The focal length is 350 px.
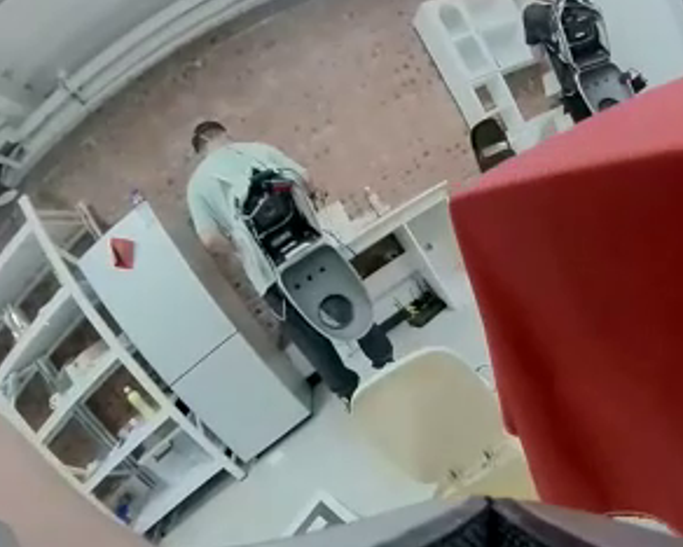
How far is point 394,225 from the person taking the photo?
82.43 inches

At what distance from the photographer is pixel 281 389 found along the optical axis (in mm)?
2073

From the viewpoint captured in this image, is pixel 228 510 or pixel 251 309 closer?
pixel 228 510

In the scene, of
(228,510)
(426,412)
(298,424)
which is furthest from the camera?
(298,424)

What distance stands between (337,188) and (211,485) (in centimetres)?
218.0

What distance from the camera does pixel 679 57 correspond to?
1574 mm

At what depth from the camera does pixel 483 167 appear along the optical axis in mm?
2563

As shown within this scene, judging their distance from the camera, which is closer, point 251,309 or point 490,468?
point 490,468

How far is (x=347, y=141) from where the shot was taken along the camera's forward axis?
2.578 metres

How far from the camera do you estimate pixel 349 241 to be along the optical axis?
6.844ft

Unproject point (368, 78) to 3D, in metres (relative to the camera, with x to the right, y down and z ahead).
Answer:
(0.119, -1.425, 2.550)

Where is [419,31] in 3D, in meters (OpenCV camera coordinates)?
(0.450, -1.836, 2.459)

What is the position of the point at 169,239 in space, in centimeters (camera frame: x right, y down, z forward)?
(-91.4, -18.8, 197.8)

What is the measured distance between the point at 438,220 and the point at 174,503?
2505mm

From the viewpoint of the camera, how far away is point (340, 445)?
5.398 ft

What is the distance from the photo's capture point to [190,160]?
8.354 ft

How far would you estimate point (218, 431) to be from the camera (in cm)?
206.0

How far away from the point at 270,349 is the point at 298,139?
1424 mm

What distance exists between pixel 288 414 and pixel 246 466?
0.460m

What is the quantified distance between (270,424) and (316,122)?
1.990 metres

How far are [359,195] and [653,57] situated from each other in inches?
96.18

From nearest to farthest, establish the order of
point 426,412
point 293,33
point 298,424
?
point 426,412 → point 298,424 → point 293,33

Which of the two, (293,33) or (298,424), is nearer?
(298,424)
